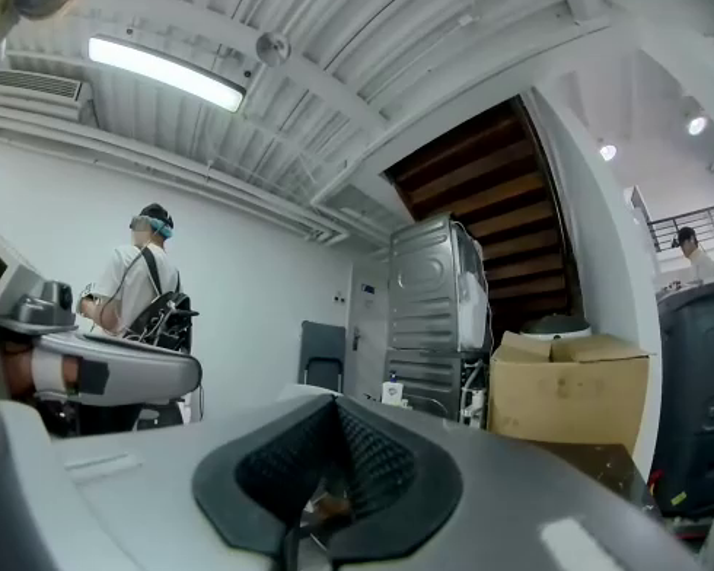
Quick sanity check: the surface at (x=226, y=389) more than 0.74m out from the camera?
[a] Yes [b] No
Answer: [a]
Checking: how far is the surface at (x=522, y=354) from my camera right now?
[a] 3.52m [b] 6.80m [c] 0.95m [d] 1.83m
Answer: [c]
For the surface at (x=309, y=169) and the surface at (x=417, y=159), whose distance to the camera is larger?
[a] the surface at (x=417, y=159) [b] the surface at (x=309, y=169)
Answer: [b]
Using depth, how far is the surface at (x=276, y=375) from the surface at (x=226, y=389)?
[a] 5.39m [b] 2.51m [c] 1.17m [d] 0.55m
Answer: [d]
